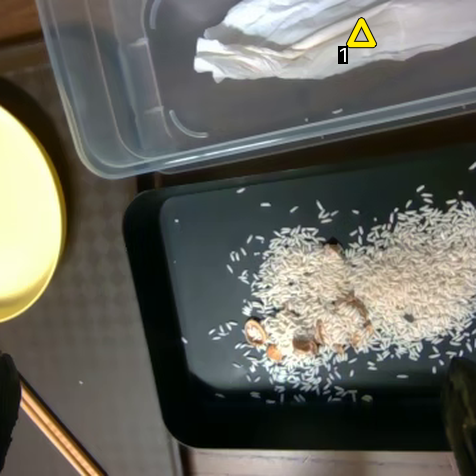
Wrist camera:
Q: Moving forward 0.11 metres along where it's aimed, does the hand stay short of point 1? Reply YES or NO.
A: YES
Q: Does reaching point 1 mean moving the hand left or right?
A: right
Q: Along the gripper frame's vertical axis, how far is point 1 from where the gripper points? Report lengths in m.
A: up: 0.076 metres
